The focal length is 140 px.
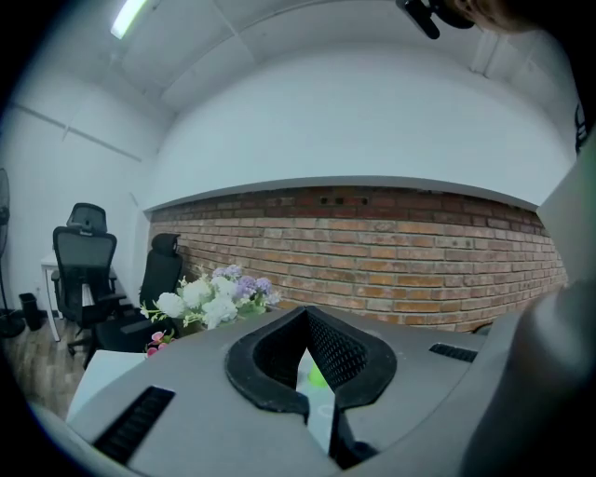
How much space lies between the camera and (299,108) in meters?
0.63

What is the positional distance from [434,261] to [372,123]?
680mm

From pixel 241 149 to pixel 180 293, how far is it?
802mm

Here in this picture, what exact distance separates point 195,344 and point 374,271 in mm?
644

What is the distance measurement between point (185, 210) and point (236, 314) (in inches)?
49.87

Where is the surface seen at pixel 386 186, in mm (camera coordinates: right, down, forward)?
(390, -240, 590)

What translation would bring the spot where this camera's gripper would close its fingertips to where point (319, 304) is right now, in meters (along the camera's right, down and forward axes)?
(0.070, 0.258, 0.514)

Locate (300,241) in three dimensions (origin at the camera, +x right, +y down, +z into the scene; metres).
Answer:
(-0.014, 0.020, 0.690)

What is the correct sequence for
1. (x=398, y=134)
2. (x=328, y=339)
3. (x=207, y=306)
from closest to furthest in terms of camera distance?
(x=328, y=339) < (x=207, y=306) < (x=398, y=134)

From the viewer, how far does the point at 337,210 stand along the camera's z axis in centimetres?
65.3

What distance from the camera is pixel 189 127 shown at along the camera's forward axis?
1077mm

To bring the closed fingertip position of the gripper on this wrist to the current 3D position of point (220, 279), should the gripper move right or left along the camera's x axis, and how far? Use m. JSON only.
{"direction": "left", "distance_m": 0.209}

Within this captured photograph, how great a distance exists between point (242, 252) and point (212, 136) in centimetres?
94.3

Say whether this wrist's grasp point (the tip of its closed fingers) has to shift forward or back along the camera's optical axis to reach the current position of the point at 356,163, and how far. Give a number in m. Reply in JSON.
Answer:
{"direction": "forward", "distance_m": 0.398}

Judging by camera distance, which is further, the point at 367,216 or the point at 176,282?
the point at 176,282

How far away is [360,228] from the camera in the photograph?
2.005ft

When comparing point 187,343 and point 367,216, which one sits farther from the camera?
point 367,216

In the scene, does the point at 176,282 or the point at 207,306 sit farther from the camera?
the point at 176,282

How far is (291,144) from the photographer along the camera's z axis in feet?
2.00

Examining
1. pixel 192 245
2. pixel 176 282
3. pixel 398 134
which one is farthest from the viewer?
pixel 192 245

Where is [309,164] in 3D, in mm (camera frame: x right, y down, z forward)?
(28, -315, 567)

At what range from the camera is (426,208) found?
1.721ft

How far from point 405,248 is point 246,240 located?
0.82m

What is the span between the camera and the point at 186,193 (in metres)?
0.85

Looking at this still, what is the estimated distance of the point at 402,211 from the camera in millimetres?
561

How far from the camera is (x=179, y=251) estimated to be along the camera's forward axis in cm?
101.7

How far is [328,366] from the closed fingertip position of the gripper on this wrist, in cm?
5.0
